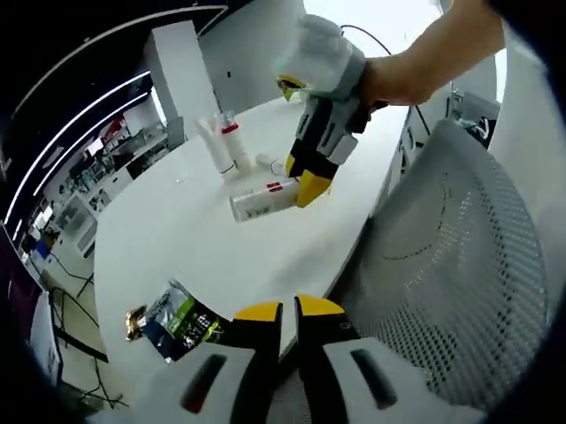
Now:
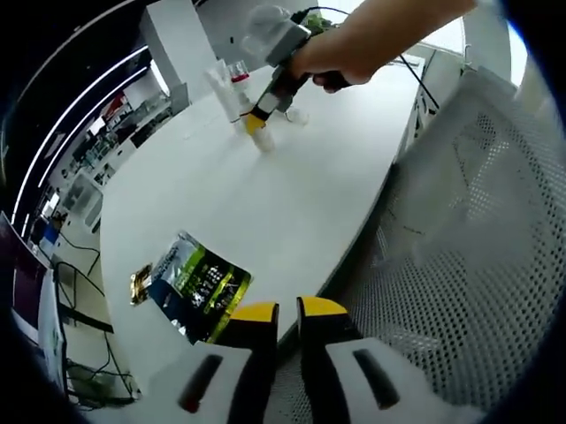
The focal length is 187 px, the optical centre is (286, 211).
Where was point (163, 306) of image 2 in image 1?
[157, 345]
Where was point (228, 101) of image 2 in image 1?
[217, 151]
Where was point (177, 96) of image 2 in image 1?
[173, 129]
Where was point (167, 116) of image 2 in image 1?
[163, 147]
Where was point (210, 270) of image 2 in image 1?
[199, 318]
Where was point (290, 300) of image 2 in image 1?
hidden
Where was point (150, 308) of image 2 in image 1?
[145, 346]
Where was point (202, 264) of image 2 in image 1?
[192, 312]
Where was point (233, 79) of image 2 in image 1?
[223, 130]
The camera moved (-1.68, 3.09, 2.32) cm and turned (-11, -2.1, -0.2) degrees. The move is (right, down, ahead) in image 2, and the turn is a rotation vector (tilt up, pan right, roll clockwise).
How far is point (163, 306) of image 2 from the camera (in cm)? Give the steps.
Same point in image 1: (157, 345)
Lens distortion: too large to triangulate
Depth ≈ 18.9 cm
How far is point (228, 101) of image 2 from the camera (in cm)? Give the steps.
Same point in image 1: (217, 151)
Lens distortion: too large to triangulate
Depth ≈ 33.8 cm
